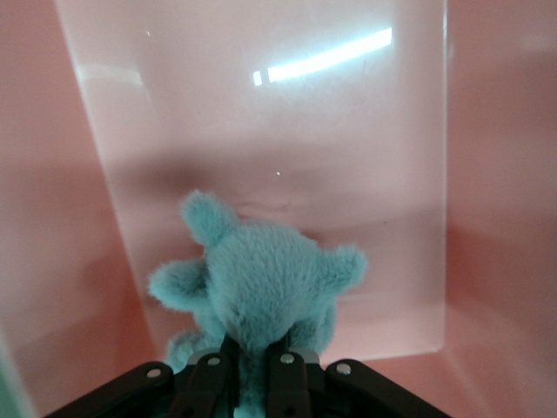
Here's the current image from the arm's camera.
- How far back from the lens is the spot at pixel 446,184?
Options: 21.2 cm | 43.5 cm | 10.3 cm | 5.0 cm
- 21.2 cm
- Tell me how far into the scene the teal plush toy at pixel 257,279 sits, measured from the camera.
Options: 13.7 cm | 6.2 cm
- 13.7 cm
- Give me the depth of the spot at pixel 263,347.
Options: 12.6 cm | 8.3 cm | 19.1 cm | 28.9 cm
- 12.6 cm
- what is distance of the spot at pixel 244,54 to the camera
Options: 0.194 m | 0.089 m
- 0.194 m
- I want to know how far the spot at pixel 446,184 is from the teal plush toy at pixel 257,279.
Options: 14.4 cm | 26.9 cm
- 14.4 cm
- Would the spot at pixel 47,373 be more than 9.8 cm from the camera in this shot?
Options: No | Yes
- Yes
